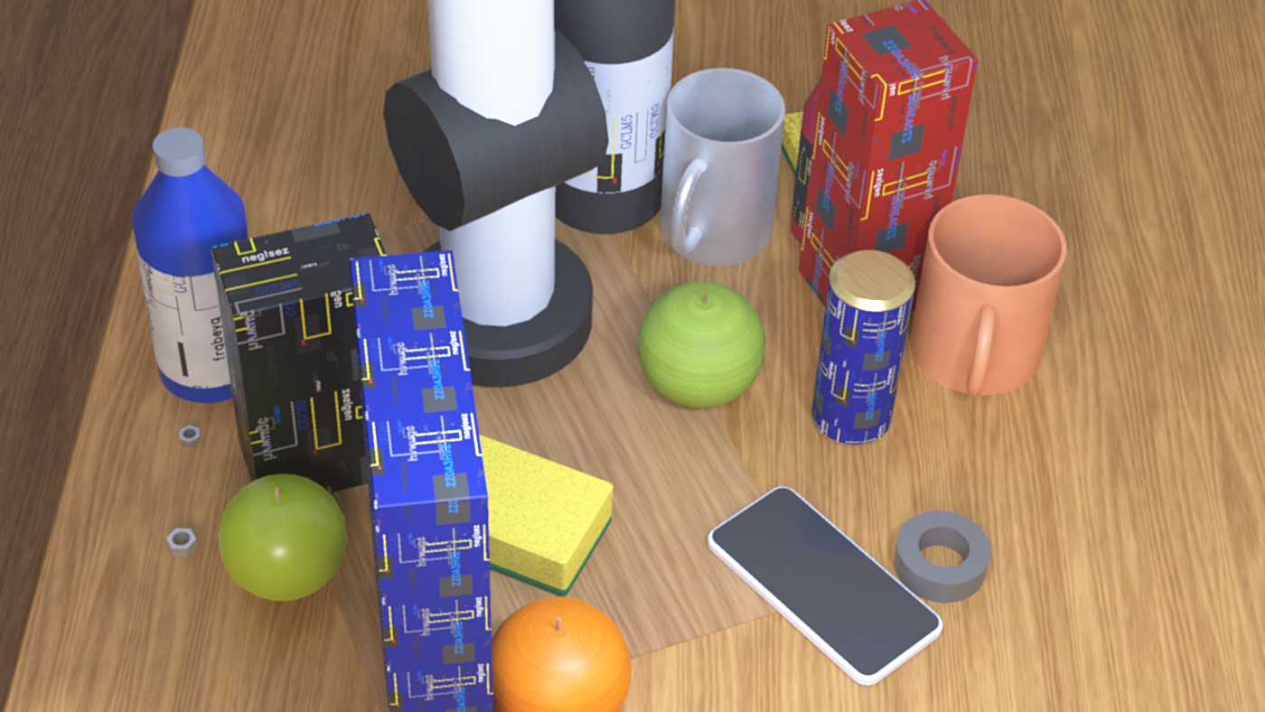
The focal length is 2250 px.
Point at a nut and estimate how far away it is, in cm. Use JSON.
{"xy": [179, 537], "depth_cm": 139.9}
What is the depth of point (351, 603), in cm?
137.2
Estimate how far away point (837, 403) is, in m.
1.445
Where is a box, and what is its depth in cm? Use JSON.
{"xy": [885, 137], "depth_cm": 142.0}
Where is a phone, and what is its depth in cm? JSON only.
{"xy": [825, 585], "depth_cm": 138.2}
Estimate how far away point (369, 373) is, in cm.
112.8
